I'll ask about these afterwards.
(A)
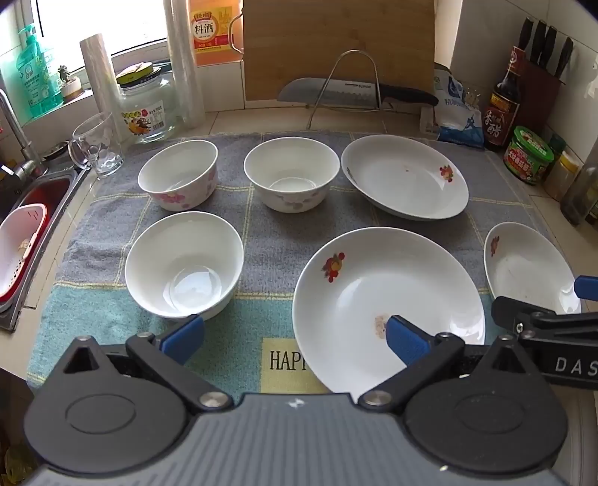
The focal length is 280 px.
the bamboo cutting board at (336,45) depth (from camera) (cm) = 37.9
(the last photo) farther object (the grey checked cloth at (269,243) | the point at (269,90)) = point at (269,90)
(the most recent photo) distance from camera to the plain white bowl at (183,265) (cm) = 27.5
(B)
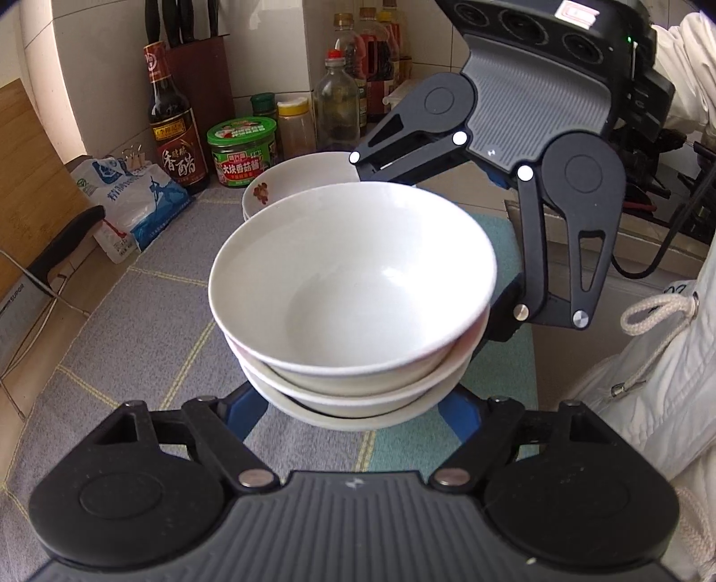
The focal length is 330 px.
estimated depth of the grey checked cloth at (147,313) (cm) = 28.6
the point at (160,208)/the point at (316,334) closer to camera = point at (316,334)
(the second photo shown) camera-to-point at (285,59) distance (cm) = 42.1
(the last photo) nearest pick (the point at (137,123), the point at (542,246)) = point at (542,246)
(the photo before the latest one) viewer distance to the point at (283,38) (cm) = 36.8
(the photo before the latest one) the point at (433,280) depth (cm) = 26.3
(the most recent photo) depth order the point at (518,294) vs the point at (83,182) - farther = point at (83,182)
